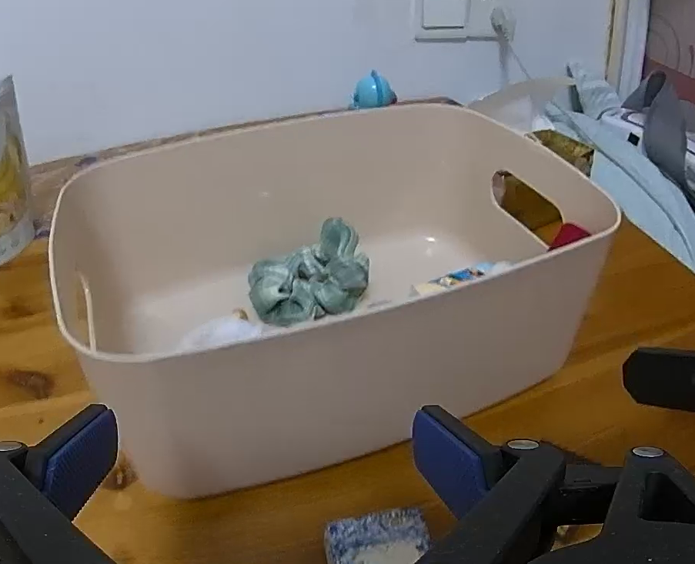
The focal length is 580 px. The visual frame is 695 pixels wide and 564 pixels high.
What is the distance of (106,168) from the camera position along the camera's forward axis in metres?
0.343

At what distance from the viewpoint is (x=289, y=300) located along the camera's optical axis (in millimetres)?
383

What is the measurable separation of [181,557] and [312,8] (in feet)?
2.098

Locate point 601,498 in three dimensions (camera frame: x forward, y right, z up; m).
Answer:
(0.089, 0.046, -0.038)

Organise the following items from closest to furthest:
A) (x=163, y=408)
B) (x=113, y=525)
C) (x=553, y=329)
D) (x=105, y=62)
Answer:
(x=163, y=408) → (x=113, y=525) → (x=553, y=329) → (x=105, y=62)

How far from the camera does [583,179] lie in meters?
0.326

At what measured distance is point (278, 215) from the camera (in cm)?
41.8

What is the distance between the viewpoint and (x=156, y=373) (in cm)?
20.4

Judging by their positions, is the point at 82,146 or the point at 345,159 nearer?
the point at 345,159

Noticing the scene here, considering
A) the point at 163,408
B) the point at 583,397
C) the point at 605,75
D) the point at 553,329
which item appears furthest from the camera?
the point at 605,75

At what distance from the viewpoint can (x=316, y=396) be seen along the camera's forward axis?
24.6 cm

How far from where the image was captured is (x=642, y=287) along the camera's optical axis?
44.0cm

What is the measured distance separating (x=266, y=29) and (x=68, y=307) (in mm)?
536

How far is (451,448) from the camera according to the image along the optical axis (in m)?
0.119

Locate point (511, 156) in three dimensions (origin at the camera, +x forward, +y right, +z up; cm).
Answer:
(38.9, 11.7, 8.7)

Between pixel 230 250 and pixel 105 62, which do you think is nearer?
pixel 230 250

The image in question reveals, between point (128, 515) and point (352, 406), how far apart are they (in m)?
0.135

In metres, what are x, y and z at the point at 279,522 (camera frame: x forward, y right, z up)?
(0.275, -0.032, -0.123)

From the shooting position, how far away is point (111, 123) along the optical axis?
2.136 feet

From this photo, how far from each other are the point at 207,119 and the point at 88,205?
1.292 ft

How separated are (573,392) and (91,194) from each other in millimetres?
336

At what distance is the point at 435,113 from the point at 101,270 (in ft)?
0.879

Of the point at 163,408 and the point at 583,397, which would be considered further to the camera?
the point at 583,397
